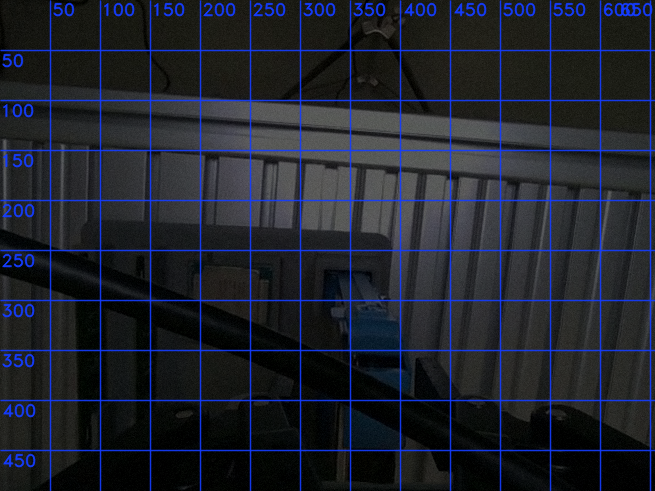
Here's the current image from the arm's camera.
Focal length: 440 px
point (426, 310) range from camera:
29.5cm
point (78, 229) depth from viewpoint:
29.4cm
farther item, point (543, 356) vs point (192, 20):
point (192, 20)
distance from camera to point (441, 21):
112.3cm
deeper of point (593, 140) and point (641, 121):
point (641, 121)
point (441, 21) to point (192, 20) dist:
63.6cm
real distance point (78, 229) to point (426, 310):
24.3cm
